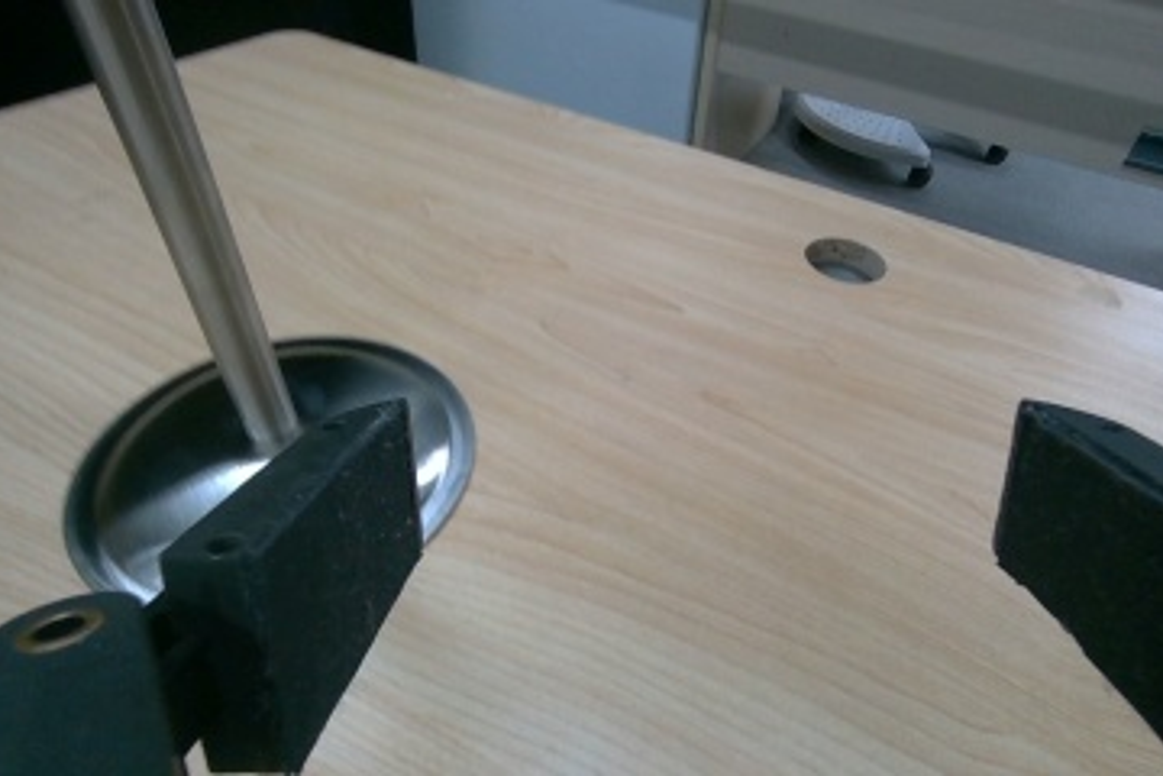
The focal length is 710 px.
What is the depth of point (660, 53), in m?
1.467
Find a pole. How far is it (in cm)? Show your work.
Location: (182, 195)
Edges: (164, 231), (224, 207)
Size in pixels = √((224 - 164)² + (231 - 207)²) = 65 px
True size ≈ 1.8 cm
Depth = focal length · true size / size in pixels = 710 · 1.8 / 65 = 19.7 cm
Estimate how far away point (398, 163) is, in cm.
46.9
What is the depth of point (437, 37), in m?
1.681
